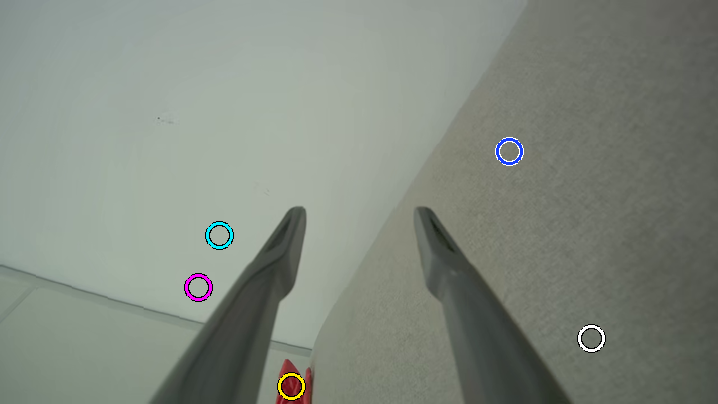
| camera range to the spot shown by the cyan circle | 78.4 cm |
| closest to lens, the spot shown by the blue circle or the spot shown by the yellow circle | the spot shown by the blue circle |
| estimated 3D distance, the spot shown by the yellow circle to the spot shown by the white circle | 61.5 cm |
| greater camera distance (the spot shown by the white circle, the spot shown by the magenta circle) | the spot shown by the magenta circle |
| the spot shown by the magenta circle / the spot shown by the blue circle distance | 102.8 cm |
